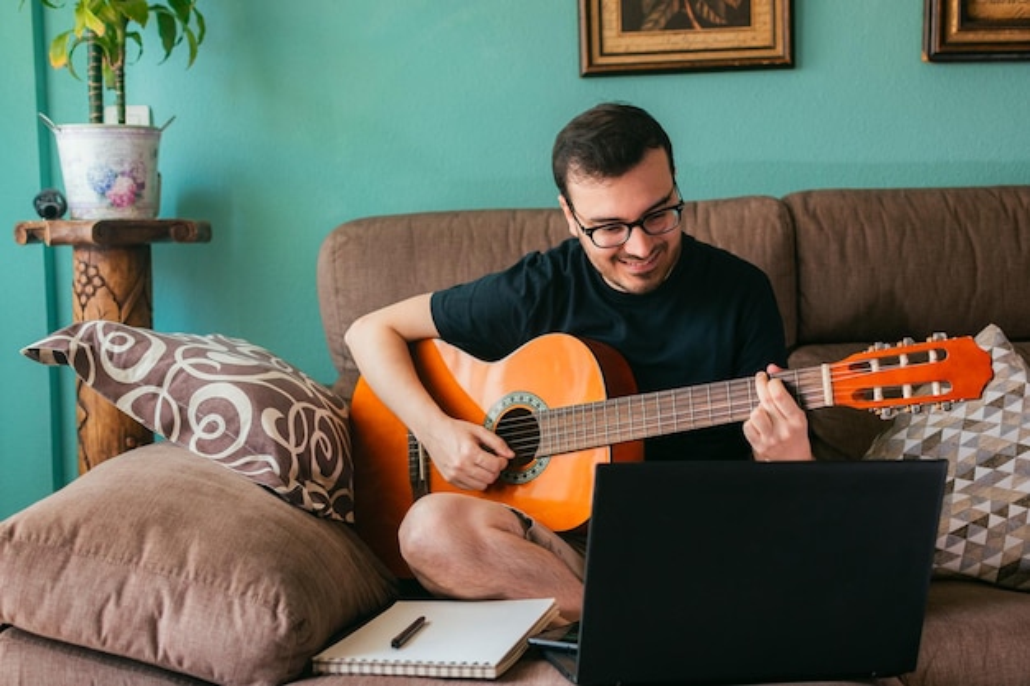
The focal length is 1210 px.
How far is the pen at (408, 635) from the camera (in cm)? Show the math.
Opposite edges: (391, 647), (426, 618)
Physical size across the line of sight ≈ 5.8 cm
Size in pixels = √((426 − 391)² + (647 − 618)²) = 45 px
Distance = focal length × physical size / size in pixels = 1210 × 5.8 / 45 = 156.0 cm
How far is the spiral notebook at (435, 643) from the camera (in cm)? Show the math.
Opposite edges: (313, 668), (556, 606)
Physical size across the line of sight ≈ 31.2 cm
Size in pixels = √((556 − 313)² + (668 − 606)²) = 251 px
Distance = focal length × physical size / size in pixels = 1210 × 31.2 / 251 = 150.4 cm
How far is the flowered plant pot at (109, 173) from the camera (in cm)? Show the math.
Opposite edges: (46, 125), (165, 126)
Physical size across the line of sight ≈ 23.2 cm
Size in pixels = √((165 − 46)² + (126 − 125)²) = 119 px
Distance = focal length × physical size / size in pixels = 1210 × 23.2 / 119 = 235.9 cm
